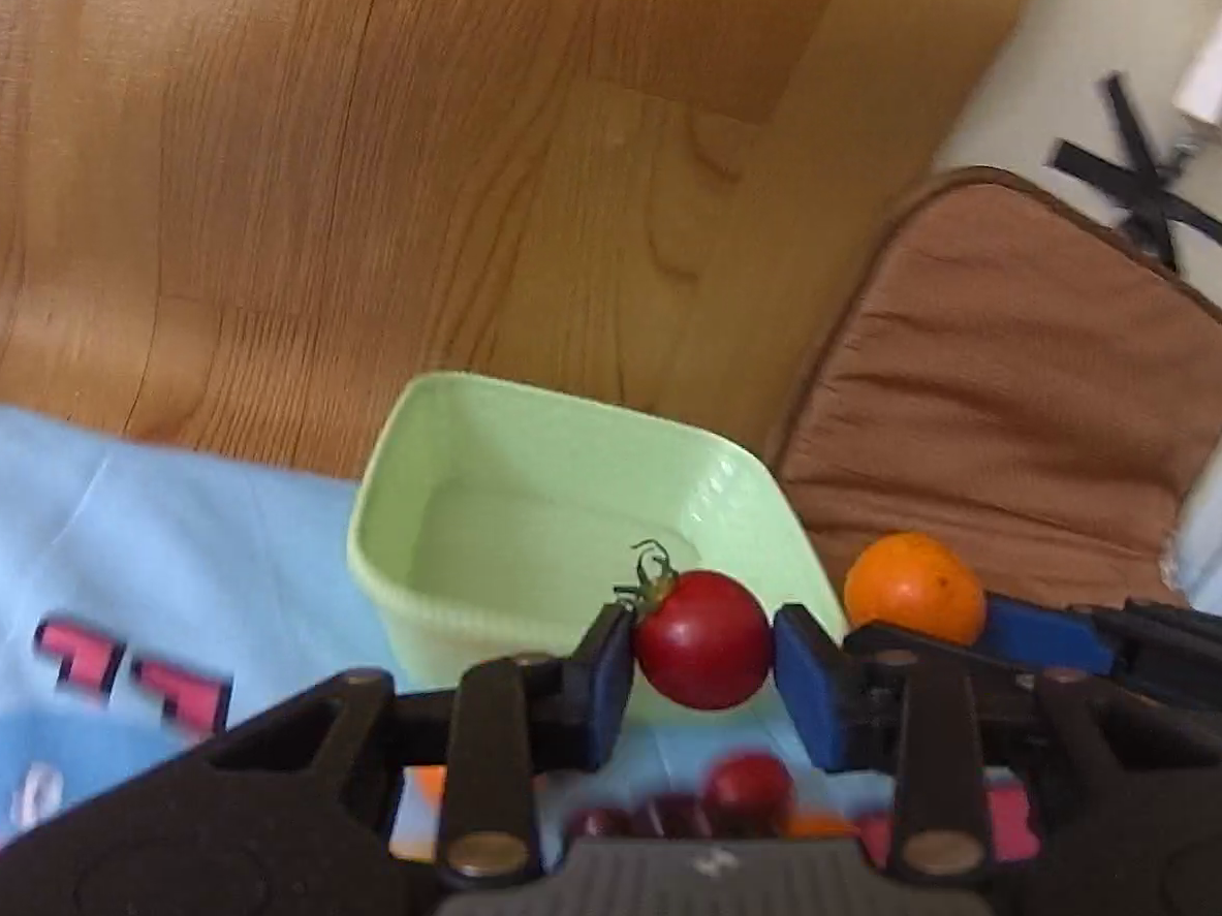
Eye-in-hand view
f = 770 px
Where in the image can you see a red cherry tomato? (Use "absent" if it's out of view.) (701,636)
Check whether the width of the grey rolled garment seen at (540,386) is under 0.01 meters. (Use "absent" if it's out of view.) absent
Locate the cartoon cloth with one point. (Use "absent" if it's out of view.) (128,561)
